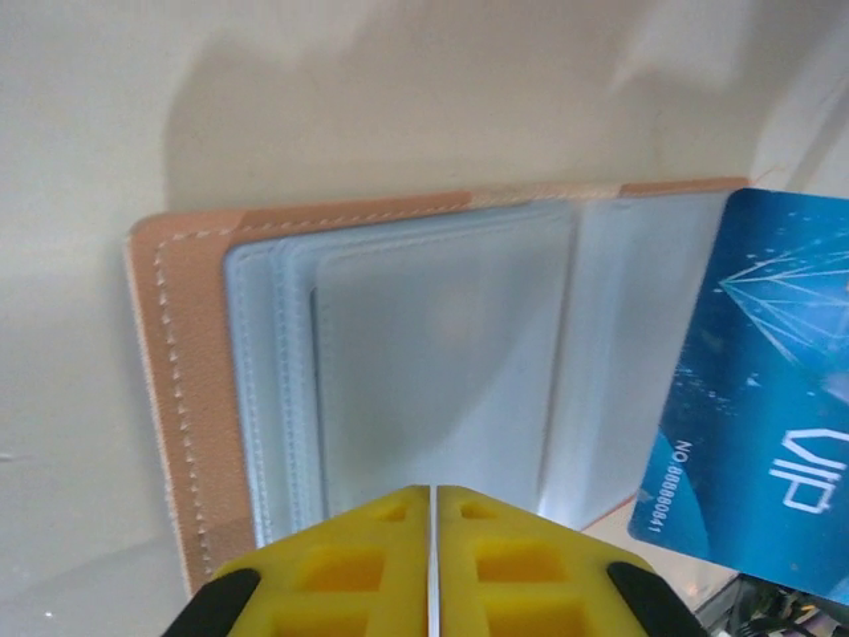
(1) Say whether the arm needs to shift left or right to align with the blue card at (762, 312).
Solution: That's right.
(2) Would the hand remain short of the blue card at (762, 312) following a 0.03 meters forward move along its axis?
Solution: yes
